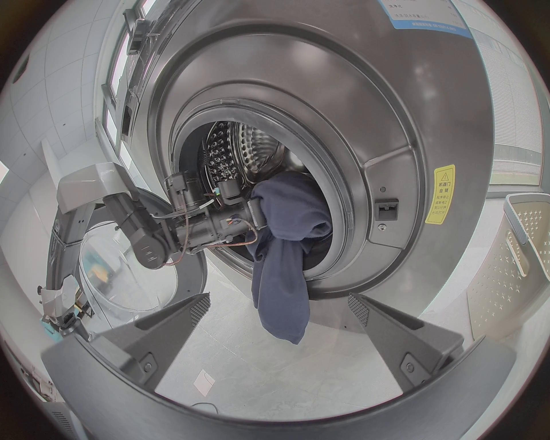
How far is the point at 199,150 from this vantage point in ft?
0.788

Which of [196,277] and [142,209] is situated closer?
[142,209]

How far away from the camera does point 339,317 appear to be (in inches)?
12.60

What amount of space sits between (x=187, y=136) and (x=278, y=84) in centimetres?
13.9

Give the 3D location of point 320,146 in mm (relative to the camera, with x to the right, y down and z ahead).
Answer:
(37, -60, 111)

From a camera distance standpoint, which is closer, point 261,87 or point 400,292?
point 261,87

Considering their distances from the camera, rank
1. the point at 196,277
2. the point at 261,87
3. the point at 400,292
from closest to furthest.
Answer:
the point at 261,87 < the point at 400,292 < the point at 196,277

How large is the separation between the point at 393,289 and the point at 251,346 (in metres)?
0.539

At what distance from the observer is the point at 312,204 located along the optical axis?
0.604 ft

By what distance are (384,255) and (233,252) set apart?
1.023 feet

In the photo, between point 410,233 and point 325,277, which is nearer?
point 410,233

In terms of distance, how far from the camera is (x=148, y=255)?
6.54 inches

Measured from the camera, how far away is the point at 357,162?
108 millimetres

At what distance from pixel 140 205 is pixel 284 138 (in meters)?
0.220

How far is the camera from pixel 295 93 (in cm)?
9.3

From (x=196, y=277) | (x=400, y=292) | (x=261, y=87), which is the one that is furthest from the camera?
(x=196, y=277)

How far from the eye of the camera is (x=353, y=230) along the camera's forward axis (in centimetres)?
14.9

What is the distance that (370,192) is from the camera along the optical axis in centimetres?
11.7

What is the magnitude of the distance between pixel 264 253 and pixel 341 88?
0.257 m

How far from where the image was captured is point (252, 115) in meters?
0.115

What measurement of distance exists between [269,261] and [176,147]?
24.2cm

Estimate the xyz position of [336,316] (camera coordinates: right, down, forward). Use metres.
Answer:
(0.153, 0.246, 0.322)

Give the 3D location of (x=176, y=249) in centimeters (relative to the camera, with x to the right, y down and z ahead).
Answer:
(-14.3, 4.3, 18.8)
